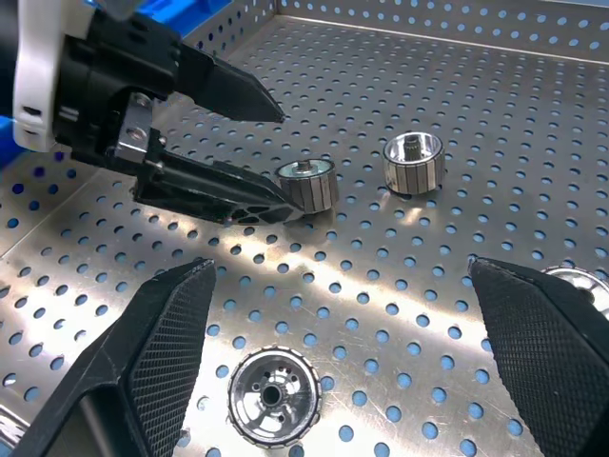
Is it more than 20 cm from the camera to the spot at [436, 202]? Reply YES or NO.
YES
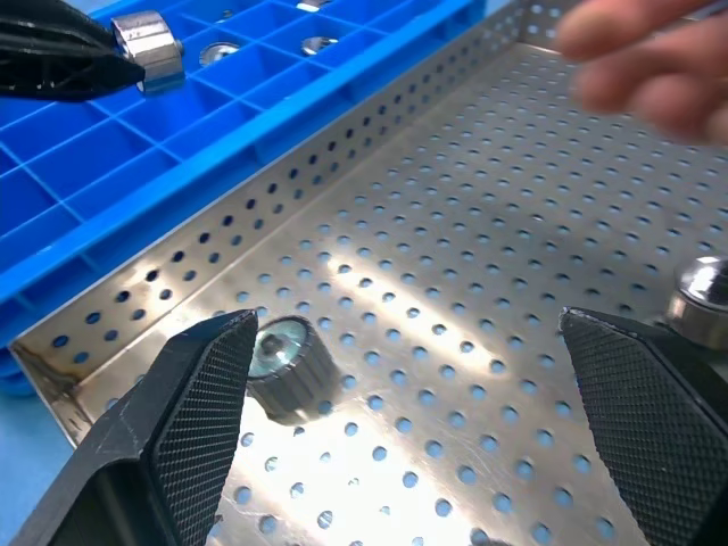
Is it more than 4 cm from the camera to the spot at [626, 485]? Reply YES or NO.
YES
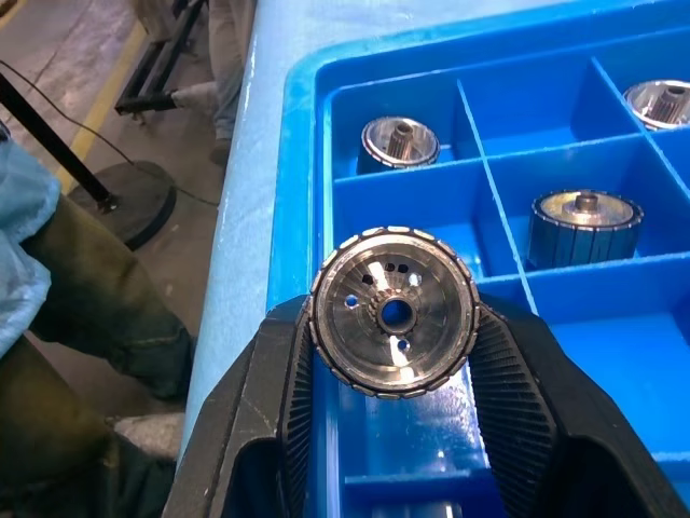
Is it more than 8 cm from the camera to the spot at [444, 25]? Reply YES or NO.
YES
